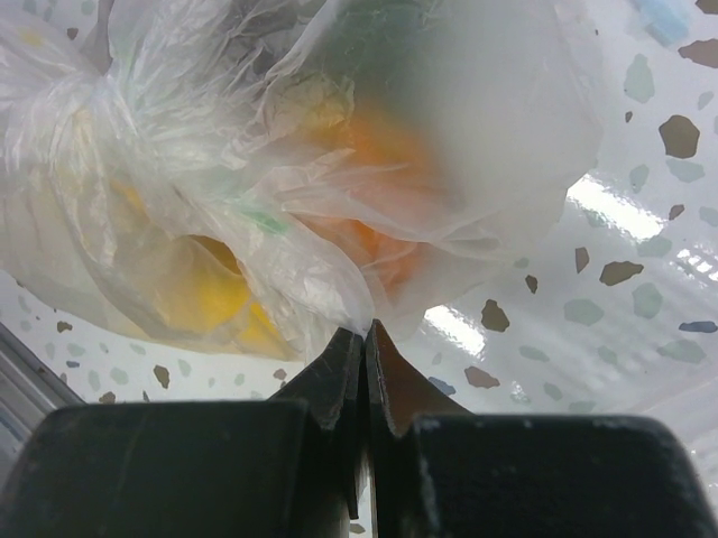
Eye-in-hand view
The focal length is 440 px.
Has the surface at x=228, y=219 got more than 0.3 m of space between it and the camera?
No.
For this image, determine the depth of the surface at x=608, y=405. Tell me briefly.
0.239 m.
How far away does the surface at x=548, y=285 sit from the point where this was shot? Tell me briefly.
Depth: 0.241 m.
